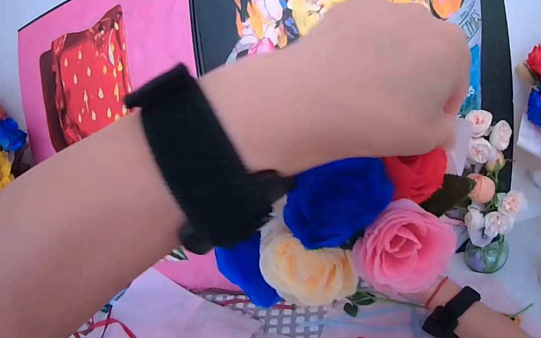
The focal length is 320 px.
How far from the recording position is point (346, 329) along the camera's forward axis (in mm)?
391

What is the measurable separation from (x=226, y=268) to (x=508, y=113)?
0.447 meters

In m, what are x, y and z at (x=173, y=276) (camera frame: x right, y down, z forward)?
(-0.178, 0.196, 0.529)

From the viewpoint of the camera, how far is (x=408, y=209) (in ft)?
0.509

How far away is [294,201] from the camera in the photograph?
167 millimetres

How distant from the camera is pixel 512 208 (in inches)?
13.39

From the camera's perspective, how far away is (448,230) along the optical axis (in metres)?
0.150

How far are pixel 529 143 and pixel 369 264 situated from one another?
37.7cm

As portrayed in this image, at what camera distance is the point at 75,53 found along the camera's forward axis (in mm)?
443

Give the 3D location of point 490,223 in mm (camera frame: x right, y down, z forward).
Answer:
(300, 89, 356)

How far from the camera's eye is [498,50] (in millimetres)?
345

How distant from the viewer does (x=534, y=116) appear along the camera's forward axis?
321 millimetres

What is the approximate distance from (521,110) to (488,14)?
164 mm

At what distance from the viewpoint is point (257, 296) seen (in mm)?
211

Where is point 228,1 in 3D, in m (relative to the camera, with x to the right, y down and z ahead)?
(-0.065, -0.228, 0.391)
